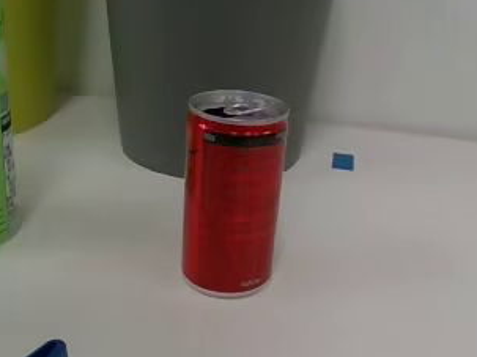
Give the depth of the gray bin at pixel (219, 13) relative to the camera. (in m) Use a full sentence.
Seen from the camera, the gray bin at pixel (219, 13) lies at a depth of 0.423 metres.
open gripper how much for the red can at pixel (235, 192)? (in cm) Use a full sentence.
The red can at pixel (235, 192) has a width of 5.0 centimetres.
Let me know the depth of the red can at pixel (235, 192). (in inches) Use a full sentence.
The depth of the red can at pixel (235, 192) is 12.4 inches.
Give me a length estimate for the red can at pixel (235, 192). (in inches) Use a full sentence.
The estimate for the length of the red can at pixel (235, 192) is 4.4 inches.
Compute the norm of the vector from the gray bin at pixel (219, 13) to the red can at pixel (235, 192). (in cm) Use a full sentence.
The vector from the gray bin at pixel (219, 13) to the red can at pixel (235, 192) has a length of 16.3 centimetres.
